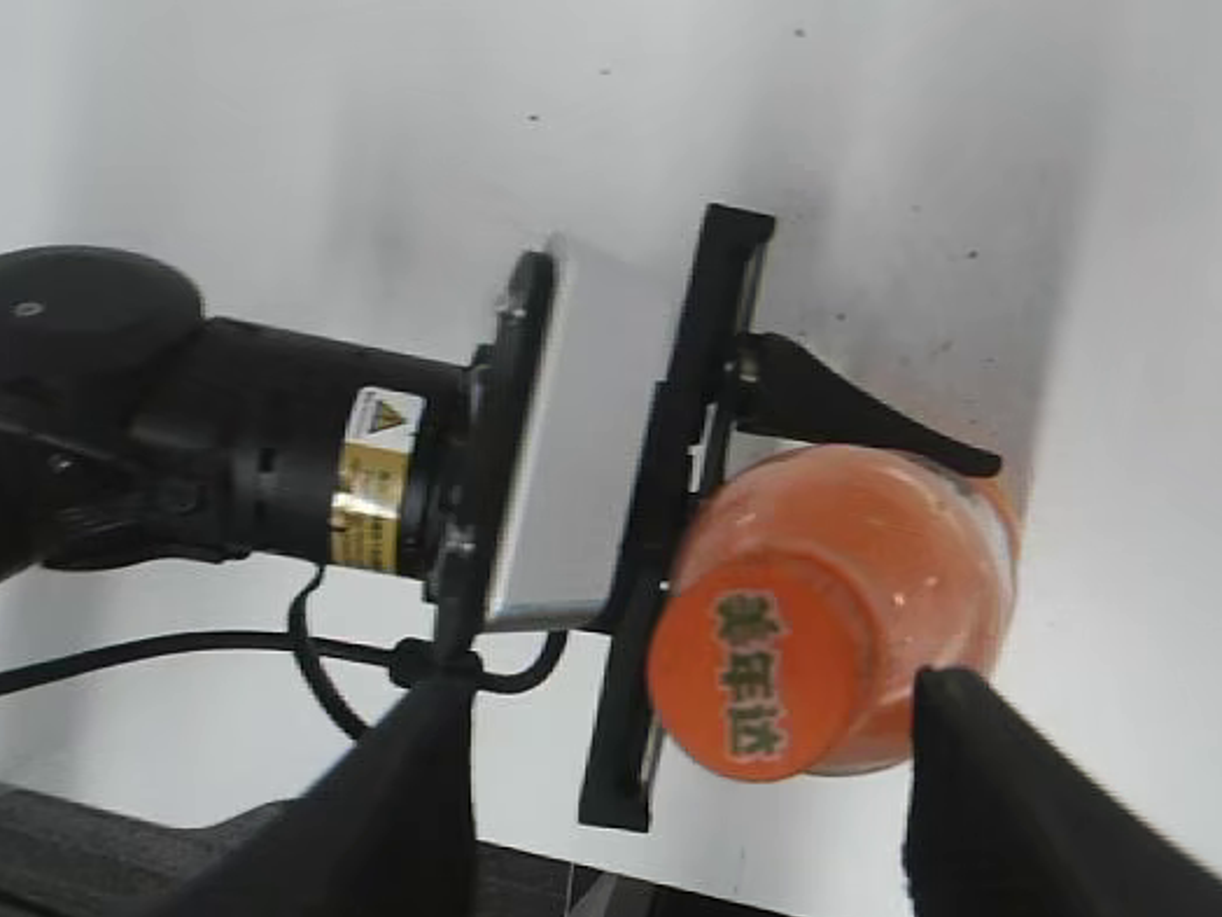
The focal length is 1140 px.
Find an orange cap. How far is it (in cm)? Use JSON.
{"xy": [759, 654], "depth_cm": 17.7}
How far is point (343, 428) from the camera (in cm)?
31.1
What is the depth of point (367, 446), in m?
0.311
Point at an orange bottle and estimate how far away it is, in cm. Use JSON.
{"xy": [843, 570], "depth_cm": 18.9}
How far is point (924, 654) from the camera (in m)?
0.205
